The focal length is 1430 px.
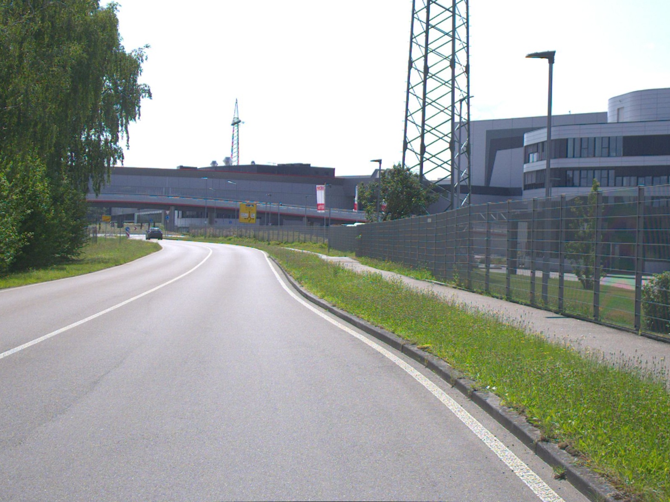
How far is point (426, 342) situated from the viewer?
693 inches

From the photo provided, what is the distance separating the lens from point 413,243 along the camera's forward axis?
54.5 metres

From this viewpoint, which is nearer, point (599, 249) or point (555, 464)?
point (555, 464)

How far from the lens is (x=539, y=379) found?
12987 mm

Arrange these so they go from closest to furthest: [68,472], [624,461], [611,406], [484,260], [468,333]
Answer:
[624,461], [68,472], [611,406], [468,333], [484,260]

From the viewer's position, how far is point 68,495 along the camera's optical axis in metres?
8.33

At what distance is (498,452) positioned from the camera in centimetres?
982

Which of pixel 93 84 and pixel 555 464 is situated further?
pixel 93 84

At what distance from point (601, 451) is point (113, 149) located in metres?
63.5

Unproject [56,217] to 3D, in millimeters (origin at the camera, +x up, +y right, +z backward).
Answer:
(1203, -10025, -51618)

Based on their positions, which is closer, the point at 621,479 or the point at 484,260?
the point at 621,479

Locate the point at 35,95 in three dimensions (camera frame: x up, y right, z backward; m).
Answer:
(5.19, -10.06, -48.14)

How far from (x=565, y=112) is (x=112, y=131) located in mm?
42580

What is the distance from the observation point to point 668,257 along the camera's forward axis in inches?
775

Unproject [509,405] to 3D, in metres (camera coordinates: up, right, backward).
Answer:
(-1.26, 1.43, -11.79)

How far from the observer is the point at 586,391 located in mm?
11657

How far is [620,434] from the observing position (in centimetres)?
916

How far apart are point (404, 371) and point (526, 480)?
6.87 metres

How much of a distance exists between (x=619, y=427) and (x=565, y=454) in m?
0.38

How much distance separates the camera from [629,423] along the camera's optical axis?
929cm

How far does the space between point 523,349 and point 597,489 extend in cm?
818

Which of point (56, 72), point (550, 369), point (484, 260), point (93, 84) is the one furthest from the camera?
point (93, 84)

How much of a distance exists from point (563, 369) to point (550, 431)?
3.67 meters
